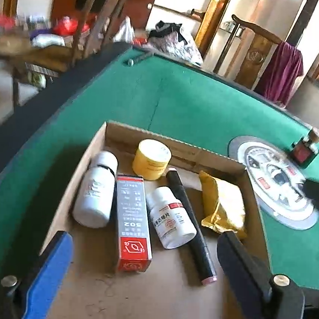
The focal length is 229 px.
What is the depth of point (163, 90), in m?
0.477
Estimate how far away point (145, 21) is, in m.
1.876
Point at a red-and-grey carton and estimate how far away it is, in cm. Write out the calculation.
Location: (133, 222)
Endpoints: (116, 223), (148, 223)
Size in pixels = 148 - 116 = 32 px
Physical size ≈ 2.8 cm
Distance from the camera = focal length × physical size / size in pixels = 229 × 2.8 / 32 = 20.0 cm
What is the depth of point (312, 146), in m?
0.422
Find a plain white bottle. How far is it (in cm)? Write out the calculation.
Location: (96, 188)
Endpoints: (80, 183), (113, 194)
Size in pixels = √((113 - 80)² + (194 - 183)²) = 35 px
Physical size ≈ 3.3 cm
Distance from the camera = focal length × physical size / size in pixels = 229 × 3.3 / 35 = 21.6 cm
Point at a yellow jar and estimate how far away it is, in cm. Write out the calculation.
Location: (152, 159)
Endpoints: (135, 153), (167, 167)
Size in pixels = √((167 - 135)² + (167 - 153)²) = 35 px
Physical size ≈ 4.0 cm
Distance from the camera = focal length × physical size / size in pixels = 229 × 4.0 / 35 = 26.2 cm
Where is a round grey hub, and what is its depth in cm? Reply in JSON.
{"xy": [280, 179], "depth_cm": 37.7}
